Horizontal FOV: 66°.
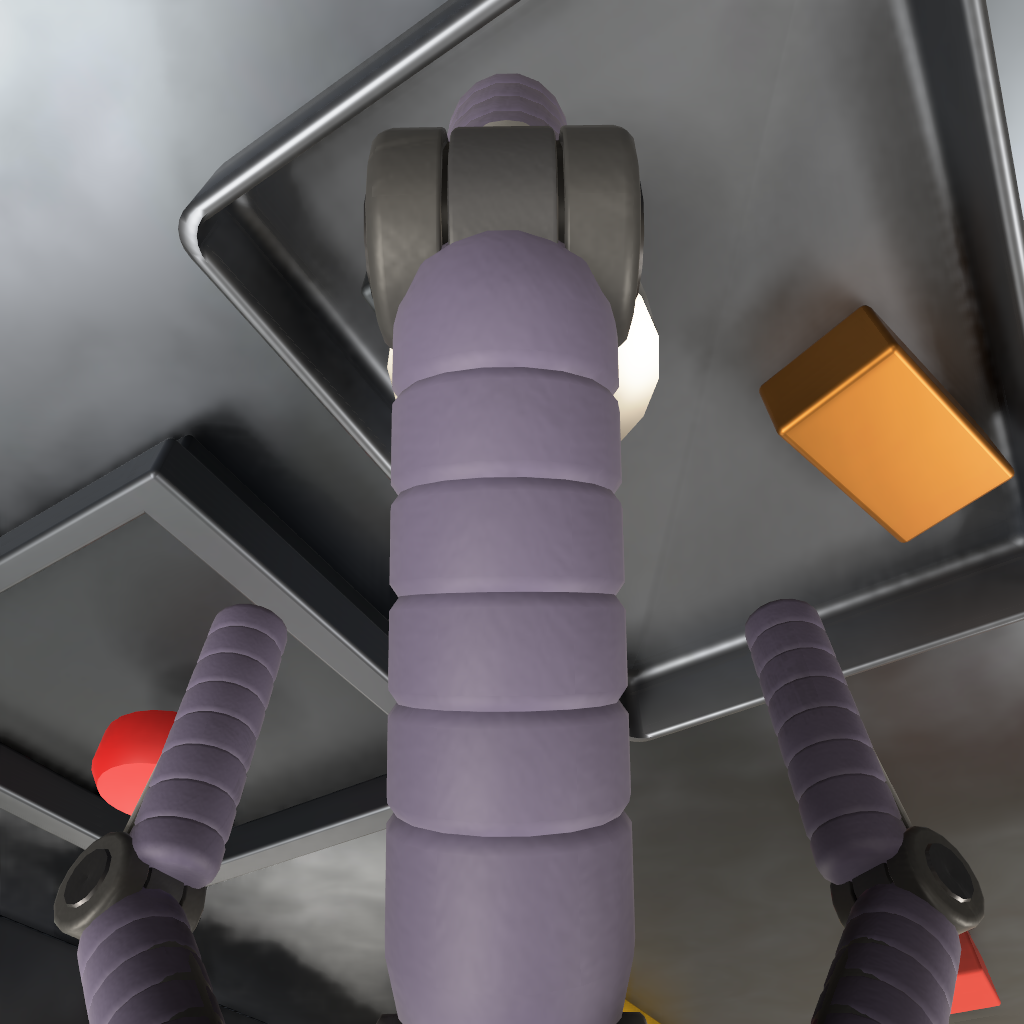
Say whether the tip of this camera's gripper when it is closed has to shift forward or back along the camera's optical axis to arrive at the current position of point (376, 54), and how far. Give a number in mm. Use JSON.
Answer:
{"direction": "forward", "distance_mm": 26}

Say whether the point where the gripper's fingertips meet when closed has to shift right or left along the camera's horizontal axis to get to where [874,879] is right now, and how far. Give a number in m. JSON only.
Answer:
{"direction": "right", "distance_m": 0.051}

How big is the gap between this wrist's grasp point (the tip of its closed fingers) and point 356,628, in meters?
0.142

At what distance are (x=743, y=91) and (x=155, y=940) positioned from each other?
0.184m

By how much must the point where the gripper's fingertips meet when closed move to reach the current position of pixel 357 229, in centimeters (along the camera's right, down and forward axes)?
(-3.7, -6.5, 5.3)

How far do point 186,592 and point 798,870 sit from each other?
0.339m

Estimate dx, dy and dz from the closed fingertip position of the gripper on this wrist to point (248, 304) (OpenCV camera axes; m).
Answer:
(-0.057, -0.043, 0.038)

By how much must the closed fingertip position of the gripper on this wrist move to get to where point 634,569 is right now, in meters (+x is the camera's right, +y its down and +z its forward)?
(0.040, 0.020, 0.128)

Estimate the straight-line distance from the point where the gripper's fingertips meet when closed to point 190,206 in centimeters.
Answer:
9.0

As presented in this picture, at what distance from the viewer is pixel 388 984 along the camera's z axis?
51.6cm

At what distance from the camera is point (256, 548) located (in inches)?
9.07

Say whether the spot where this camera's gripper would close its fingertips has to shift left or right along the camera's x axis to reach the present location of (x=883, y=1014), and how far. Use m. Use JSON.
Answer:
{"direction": "right", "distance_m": 0.042}

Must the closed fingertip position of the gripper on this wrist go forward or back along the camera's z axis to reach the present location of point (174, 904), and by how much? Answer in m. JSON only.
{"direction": "back", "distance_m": 0.021}

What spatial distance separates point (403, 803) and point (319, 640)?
218 mm

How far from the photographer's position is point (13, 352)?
211 mm

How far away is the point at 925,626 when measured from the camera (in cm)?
25.2

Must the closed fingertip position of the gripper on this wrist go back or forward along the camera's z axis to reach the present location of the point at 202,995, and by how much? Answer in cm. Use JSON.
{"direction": "back", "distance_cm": 3.6}

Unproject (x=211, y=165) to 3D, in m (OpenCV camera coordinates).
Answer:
(-0.068, -0.079, 0.180)

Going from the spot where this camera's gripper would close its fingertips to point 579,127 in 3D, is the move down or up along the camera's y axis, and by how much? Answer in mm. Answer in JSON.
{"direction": "up", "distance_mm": 22}

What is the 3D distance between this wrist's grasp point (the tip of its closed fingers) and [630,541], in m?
0.126
